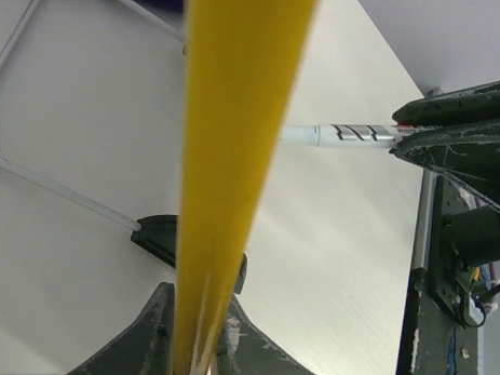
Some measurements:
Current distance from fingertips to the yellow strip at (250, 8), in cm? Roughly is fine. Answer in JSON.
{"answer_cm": 12}
